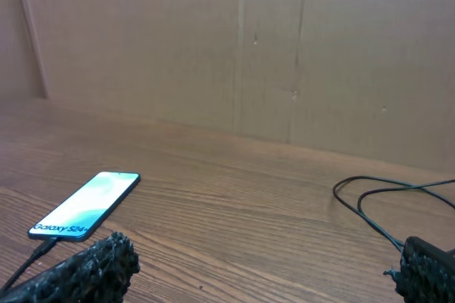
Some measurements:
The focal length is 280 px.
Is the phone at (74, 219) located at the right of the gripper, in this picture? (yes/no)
no
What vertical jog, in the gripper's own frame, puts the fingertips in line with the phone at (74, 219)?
down 17.0 cm
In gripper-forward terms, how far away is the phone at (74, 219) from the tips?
around 22.4 cm
